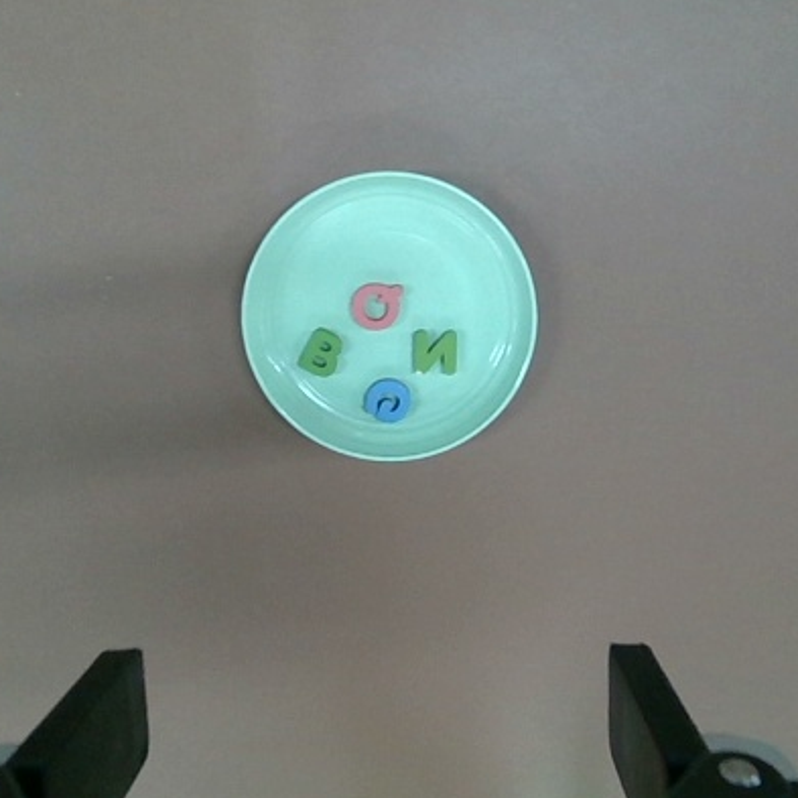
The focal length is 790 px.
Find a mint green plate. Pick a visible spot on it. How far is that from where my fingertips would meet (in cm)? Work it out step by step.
Where the fingertips would meet: at (376, 660), depth ≈ 16.4 cm
Mint green plate: at (405, 230), depth ≈ 53.1 cm
Ahead = object depth - fingertip depth = 53.1 - 16.4 = 36.7 cm
Right of the fingertips ≈ -0.5 cm
Down from the fingertips ≈ -15.7 cm
Straight-line distance = √(ahead² + right² + down²) = √(36.7² + (-0.5)² + (-15.7)²) = 39.9 cm
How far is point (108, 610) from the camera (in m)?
0.61
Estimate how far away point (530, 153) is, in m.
0.53
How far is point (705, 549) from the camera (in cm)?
60.7
